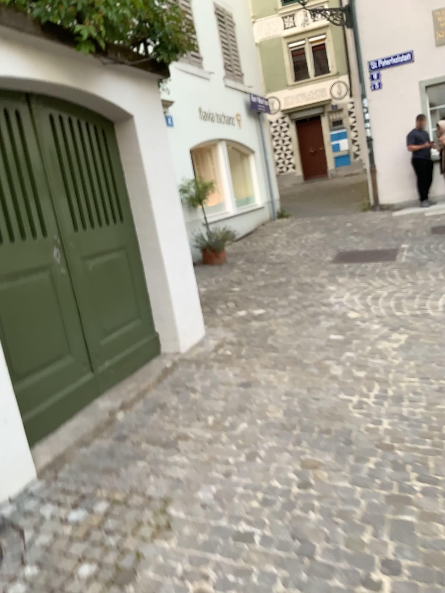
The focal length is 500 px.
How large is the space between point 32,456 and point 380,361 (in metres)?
2.24

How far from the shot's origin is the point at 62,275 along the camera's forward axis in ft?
10.1

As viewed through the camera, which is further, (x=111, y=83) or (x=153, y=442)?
(x=111, y=83)

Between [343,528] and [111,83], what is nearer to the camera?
[343,528]

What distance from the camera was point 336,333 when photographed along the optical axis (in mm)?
4020

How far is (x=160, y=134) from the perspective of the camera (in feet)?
12.7

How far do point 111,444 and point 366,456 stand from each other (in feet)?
4.30

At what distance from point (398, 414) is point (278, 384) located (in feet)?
2.59

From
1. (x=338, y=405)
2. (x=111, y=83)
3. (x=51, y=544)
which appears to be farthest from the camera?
(x=111, y=83)

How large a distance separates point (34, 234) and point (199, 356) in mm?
1560

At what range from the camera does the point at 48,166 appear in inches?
119

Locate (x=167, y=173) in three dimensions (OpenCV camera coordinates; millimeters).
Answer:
(-440, -943, 3898)

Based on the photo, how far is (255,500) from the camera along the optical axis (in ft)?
6.98

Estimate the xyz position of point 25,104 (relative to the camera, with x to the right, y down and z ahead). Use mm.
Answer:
(-1131, -1090, 2861)

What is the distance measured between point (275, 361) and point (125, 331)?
3.64ft

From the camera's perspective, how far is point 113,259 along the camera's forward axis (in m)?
3.57

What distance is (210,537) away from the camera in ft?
6.35

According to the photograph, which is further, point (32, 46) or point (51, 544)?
point (32, 46)

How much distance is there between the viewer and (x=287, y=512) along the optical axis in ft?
6.68

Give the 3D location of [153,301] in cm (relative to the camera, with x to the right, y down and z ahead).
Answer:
(-54, 5, 386)

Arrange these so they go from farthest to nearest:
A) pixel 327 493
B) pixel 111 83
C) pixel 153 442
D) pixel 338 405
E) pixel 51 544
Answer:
1. pixel 111 83
2. pixel 338 405
3. pixel 153 442
4. pixel 327 493
5. pixel 51 544

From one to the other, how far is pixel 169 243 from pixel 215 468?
76.7 inches

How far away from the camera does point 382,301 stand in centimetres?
472
